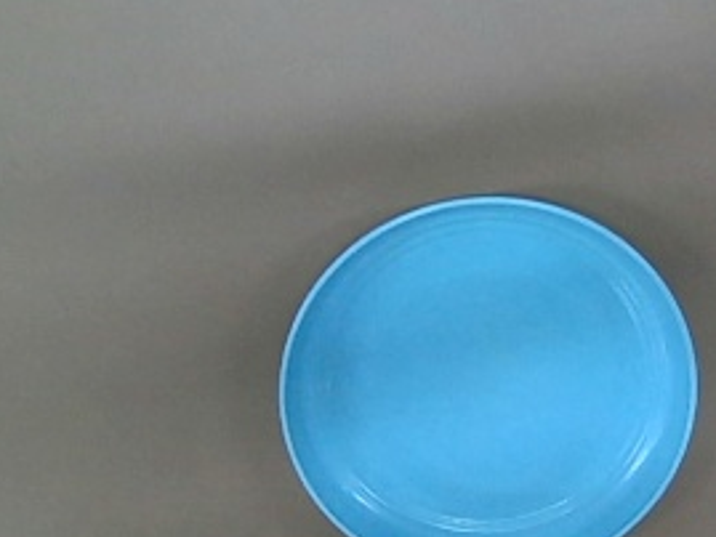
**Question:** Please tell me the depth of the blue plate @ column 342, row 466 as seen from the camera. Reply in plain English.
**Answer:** In this image, the depth of the blue plate @ column 342, row 466 is roughly 51.8 centimetres.

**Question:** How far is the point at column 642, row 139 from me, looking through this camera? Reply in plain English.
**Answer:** From the lens, the point at column 642, row 139 is about 47.1 centimetres away.

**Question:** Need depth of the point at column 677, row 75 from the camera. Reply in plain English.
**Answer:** Relative to the camera, the point at column 677, row 75 sits at a depth of 46.1 centimetres.

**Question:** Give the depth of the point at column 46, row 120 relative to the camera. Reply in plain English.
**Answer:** The point at column 46, row 120 lies at roughly 49.2 centimetres from the camera.

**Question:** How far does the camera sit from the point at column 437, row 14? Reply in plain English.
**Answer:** Seen from the camera, the point at column 437, row 14 lies at a depth of 46.3 centimetres.

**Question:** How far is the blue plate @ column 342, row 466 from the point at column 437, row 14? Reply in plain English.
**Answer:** A string stretched from the blue plate @ column 342, row 466 to the point at column 437, row 14 would measure 22.4 centimetres.

